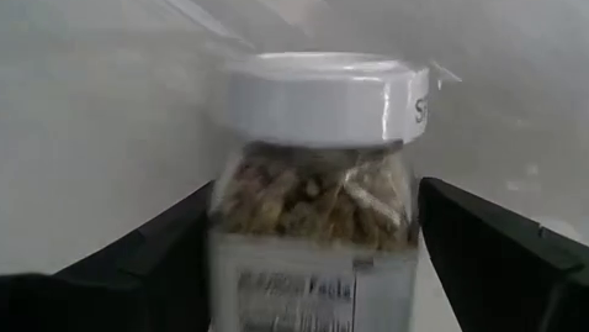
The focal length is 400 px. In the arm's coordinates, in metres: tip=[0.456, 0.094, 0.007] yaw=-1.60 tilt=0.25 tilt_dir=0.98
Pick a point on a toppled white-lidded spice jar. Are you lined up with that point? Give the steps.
Toppled white-lidded spice jar: pixel (324, 111)
Going straight down, the gripper lands at: (330, 193)
Gap right in the picture: about 0.001 m
Gap up in the picture: about 0.028 m
Picture right, in the arm's axes = (cos(yaw), sin(yaw)) = (cos(-1.60), sin(-1.60)) = (-0.029, -1.000)
Picture up, in the arm's axes = (-sin(yaw), cos(yaw)) = (1.000, -0.029)
Move = gap right * picture right + gap up * picture up = 0.001 * (-0.029, -1.000) + 0.028 * (1.000, -0.029) = (0.028, -0.002) m
Goal = tip + move = (0.456, 0.094) + (0.028, -0.002) = (0.484, 0.092) m
Distance to move = sqrt(0.028^2 + (-0.002)^2) = 0.028 m
Lined up (within 0.02 m)? 0.028 >= 0.02, so no
